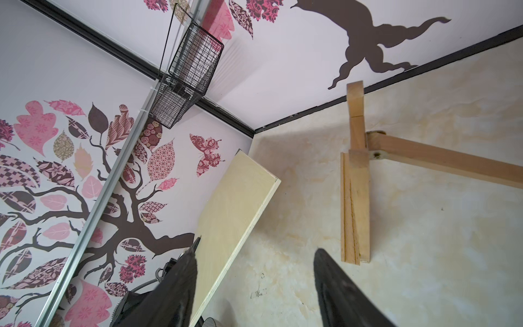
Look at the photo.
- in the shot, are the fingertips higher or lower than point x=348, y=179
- Lower
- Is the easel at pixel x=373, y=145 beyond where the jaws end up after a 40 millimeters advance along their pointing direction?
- Yes
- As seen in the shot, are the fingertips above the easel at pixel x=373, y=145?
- No
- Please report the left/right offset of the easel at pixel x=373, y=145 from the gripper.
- Right by 4.5 inches
